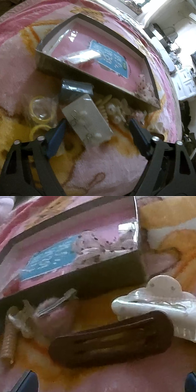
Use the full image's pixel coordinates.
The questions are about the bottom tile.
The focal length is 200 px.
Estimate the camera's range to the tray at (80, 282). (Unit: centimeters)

21.0cm

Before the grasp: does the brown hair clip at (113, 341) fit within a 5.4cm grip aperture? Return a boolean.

true

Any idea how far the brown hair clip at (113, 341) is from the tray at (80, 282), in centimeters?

8.4cm

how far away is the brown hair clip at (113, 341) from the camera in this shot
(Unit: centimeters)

15.8cm

